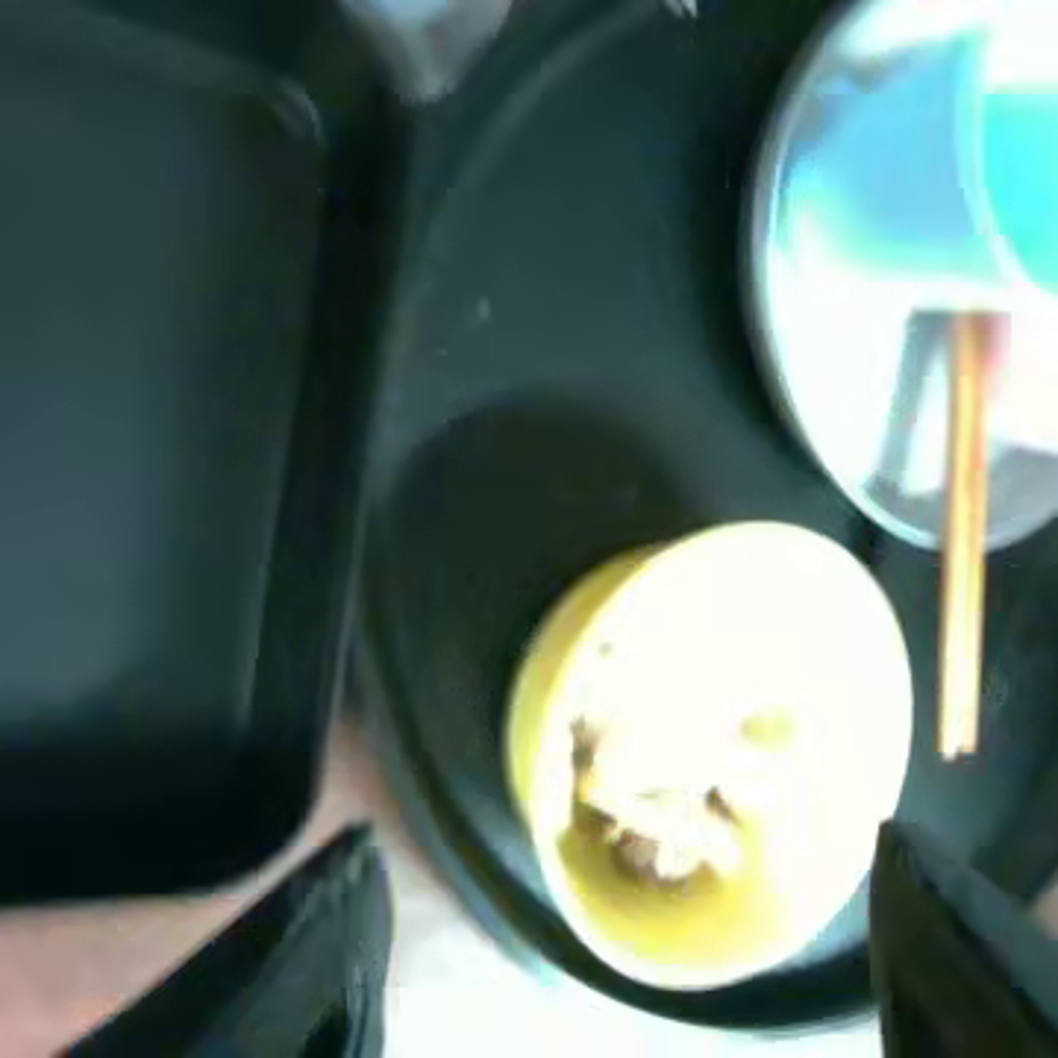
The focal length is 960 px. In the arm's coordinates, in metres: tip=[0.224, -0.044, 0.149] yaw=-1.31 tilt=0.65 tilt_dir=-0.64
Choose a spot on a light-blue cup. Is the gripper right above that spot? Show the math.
Light-blue cup: pixel (971, 113)
Where the gripper would land: (313, 637)
Error right in the image ≈ 0.133 m
Error up in the image ≈ 0.122 m
Image right, in the arm's axes = (cos(yaw), sin(yaw)) = (cos(-1.31), sin(-1.31)) = (0.258, -0.966)
Image up, in the arm's axes = (-sin(yaw), cos(yaw)) = (0.966, 0.258)
Move = error right × image right + error up × image up = 0.133 × (0.258, -0.966) + 0.122 × (0.966, 0.258) = (0.152, -0.097) m
Target = tip + move = (0.224, -0.044) + (0.152, -0.097) = (0.376, -0.141) m
Length of the move = √(0.152² + (-0.097)²) = 0.180 m
Lined up (within 0.02 m)? 0.180 ≥ 0.02, so no
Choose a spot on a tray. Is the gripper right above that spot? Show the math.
Tray: pixel (580, 439)
Where the gripper would land: (313, 637)
Error right in the image ≈ 0.079 m
Error up in the image ≈ 0.047 m
Image right, in the arm's axes = (cos(yaw), sin(yaw)) = (cos(-1.31), sin(-1.31)) = (0.258, -0.966)
Image up, in the arm's axes = (-sin(yaw), cos(yaw)) = (0.966, 0.258)
Move = error right × image right + error up × image up = 0.079 × (0.258, -0.966) + 0.047 × (0.966, 0.258) = (0.066, -0.064) m
Target = tip + move = (0.224, -0.044) + (0.066, -0.064) = (0.290, -0.108) m
Length of the move = √(0.066² + (-0.064)²) = 0.092 m
Lined up (within 0.02 m)? 0.092 ≥ 0.02, so no
